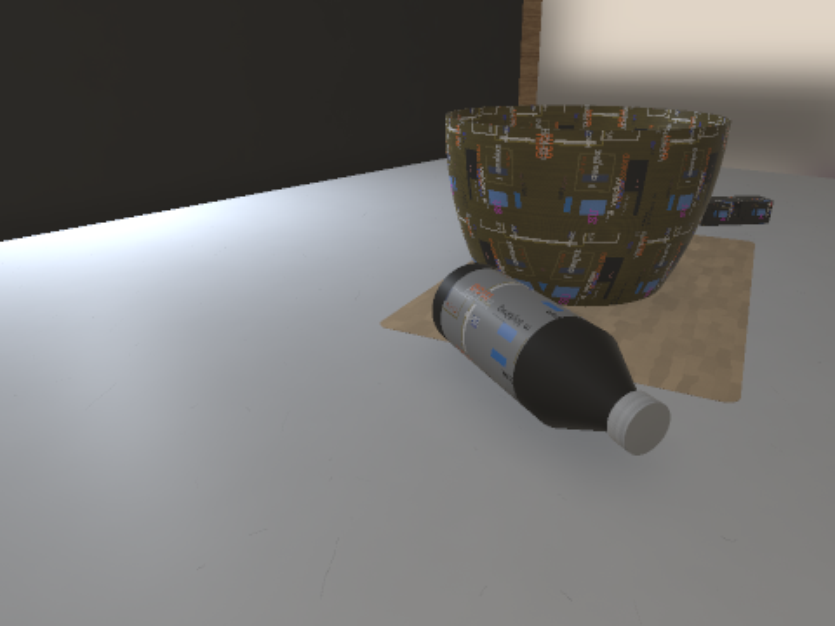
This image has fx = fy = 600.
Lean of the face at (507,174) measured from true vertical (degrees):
5
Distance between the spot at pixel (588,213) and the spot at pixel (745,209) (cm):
43
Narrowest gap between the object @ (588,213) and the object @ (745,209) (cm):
17
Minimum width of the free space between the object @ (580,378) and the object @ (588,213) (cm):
6
